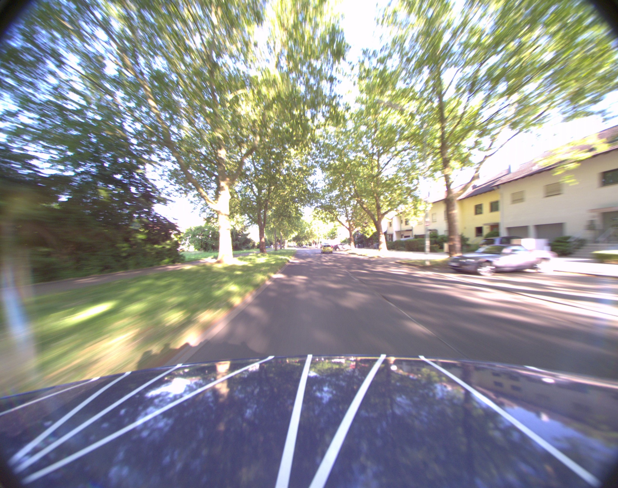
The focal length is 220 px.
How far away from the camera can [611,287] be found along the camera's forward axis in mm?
6878

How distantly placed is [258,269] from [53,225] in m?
10.3

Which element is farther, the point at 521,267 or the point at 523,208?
the point at 523,208

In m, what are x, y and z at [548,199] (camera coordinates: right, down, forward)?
(19.29, -3.81, 17.55)

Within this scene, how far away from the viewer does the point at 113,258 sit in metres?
14.5

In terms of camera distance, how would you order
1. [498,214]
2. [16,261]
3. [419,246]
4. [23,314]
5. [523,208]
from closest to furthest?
1. [23,314]
2. [16,261]
3. [523,208]
4. [498,214]
5. [419,246]

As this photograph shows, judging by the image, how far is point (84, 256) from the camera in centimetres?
1163

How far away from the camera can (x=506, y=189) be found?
21192 mm

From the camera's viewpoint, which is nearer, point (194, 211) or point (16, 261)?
point (16, 261)

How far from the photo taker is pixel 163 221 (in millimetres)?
20240

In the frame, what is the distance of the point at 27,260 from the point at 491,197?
119 ft

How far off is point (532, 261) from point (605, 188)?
12.6 metres

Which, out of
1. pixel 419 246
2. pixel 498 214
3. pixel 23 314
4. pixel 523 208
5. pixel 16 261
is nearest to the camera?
pixel 23 314

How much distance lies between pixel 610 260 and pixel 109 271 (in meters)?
26.1

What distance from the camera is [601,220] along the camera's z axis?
574 inches

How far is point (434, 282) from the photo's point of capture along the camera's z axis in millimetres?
8799

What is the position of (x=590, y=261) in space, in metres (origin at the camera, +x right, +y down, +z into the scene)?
(15.90, 0.89, 12.30)

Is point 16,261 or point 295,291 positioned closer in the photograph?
point 295,291

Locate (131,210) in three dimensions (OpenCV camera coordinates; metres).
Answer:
(-13.45, -2.72, 16.38)

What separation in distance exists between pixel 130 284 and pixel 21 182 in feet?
21.9

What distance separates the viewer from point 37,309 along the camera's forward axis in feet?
17.5

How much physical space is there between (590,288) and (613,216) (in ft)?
43.9

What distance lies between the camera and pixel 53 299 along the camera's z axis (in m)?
6.22
